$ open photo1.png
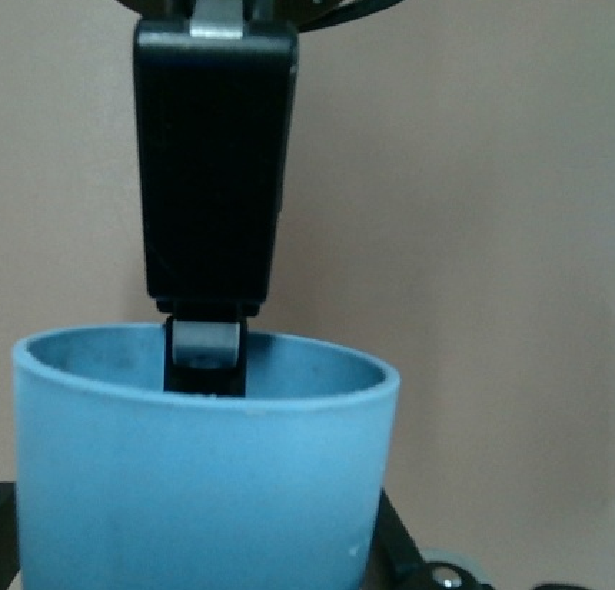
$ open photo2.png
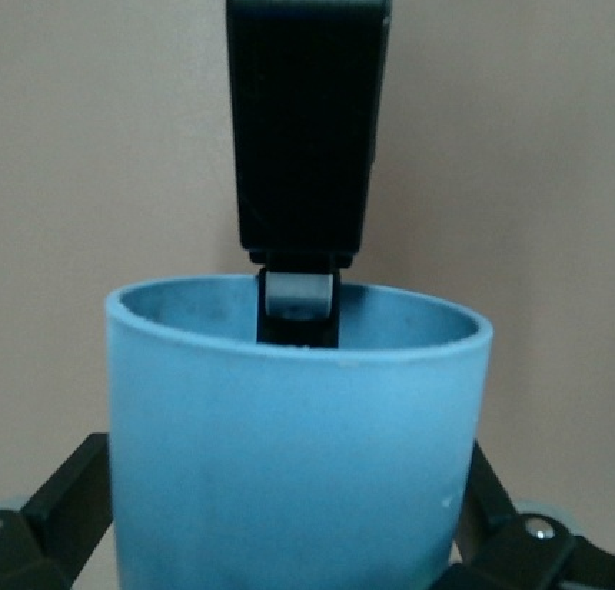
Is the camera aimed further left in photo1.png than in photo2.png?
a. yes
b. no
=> b
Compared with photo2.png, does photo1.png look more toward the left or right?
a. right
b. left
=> a
